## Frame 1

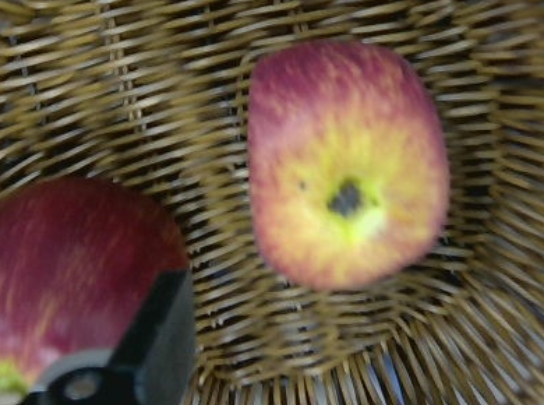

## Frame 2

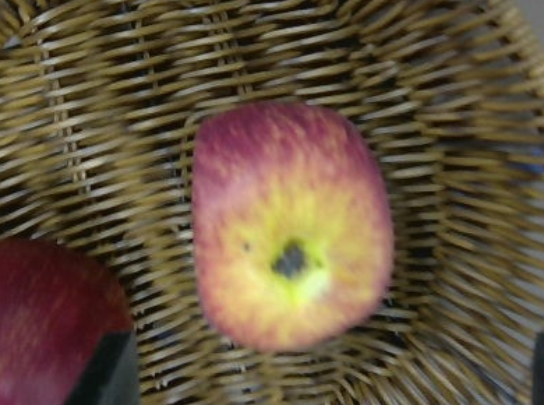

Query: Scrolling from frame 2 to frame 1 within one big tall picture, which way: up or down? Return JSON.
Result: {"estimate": "down"}
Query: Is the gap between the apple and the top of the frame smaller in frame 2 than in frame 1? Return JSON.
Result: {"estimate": "no"}
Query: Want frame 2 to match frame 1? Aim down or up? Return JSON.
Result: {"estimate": "down"}
